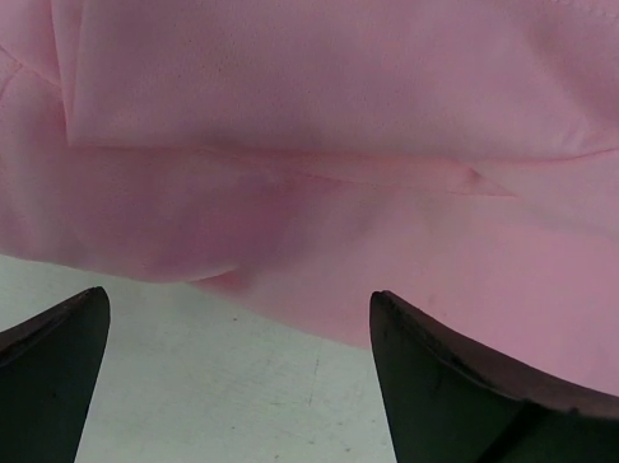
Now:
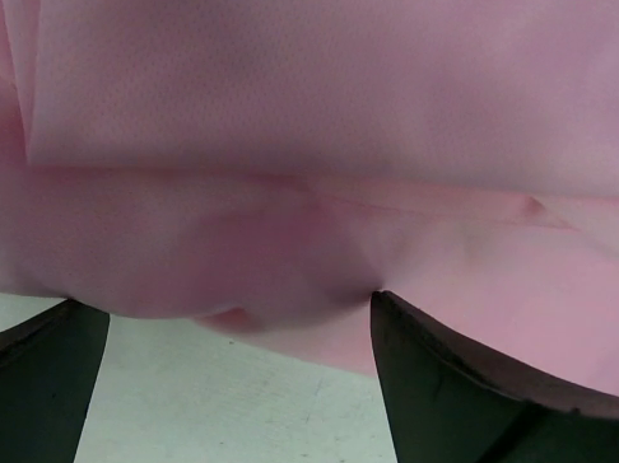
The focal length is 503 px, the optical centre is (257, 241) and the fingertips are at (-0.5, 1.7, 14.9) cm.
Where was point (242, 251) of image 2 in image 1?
[236, 222]
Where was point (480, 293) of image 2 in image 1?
[444, 262]
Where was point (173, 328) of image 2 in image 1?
[183, 304]
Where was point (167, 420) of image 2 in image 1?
[182, 402]
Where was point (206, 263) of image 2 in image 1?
[207, 232]
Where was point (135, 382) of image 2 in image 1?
[152, 360]
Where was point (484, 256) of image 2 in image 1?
[440, 225]
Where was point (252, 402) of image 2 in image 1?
[258, 382]
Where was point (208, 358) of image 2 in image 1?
[215, 333]
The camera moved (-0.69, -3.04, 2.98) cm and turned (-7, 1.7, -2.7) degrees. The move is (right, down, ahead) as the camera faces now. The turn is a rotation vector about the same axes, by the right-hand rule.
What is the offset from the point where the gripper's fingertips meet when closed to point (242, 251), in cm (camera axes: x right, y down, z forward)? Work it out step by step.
In image 1: (236, 222)
Lens distortion: small
Corrected for the turn = (236, 222) rotated by (7, -1.7, 2.7) degrees = (223, 158)
Shift in y = 158 − 251 = -93 px
Pixels from centre = 158 − 241 = -83 px
Depth = (focal length × move down − pixels from centre × move ahead) ÷ shift = (503 × (-3.04) − (-83) × 2.98) ÷ (-93) = (-1529.12 − (-247.34)) ÷ (-93) = -1281.78 ÷ (-93) = 13.8 cm
Right of the camera = (x − centre x) × depth ÷ focal length = (242 − 257) × 13.8 ÷ 503 = -0.4 cm
Down from the camera = (y − centre y) × depth ÷ focal length = (251 − 241) × 13.8 ÷ 503 = 0.3 cm
From the fingertips = (right, down, depth) − fingertips = (-0.4, 0.3, 13.8) − (-0.5, 1.7, 14.9) = (0.1, -1.4, -1.1) cm
Between the fingers? maybe
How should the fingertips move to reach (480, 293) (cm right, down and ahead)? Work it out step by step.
In image 1: (444, 262)
Lens distortion: small
Corrected for the turn = (444, 262) rotated by (7, -1.7, 2.7) degrees = (428, 209)
Shift in y = 209 − 293 = -84 px
Pixels from centre = 209 − 241 = -32 px
Depth = (focal length × move down − pixels from centre × move ahead) ÷ shift = (503 × (-3.04) − (-32) × 2.98) ÷ (-84) = (-1529.12 − (-95.36)) ÷ (-84) = -1433.76 ÷ (-84) = 17.1 cm
Right of the camera = (x − centre x) × depth ÷ focal length = (480 − 257) × 17.1 ÷ 503 = 7.6 cm
Down from the camera = (y − centre y) × depth ÷ focal length = (293 − 241) × 17.1 ÷ 503 = 1.8 cm
From the fingertips = (right, down, depth) − fingertips = (7.6, 1.8, 17.1) − (-0.5, 1.7, 14.9) = (8.1, 0.1, 2.2) cm
Between the fingers? no
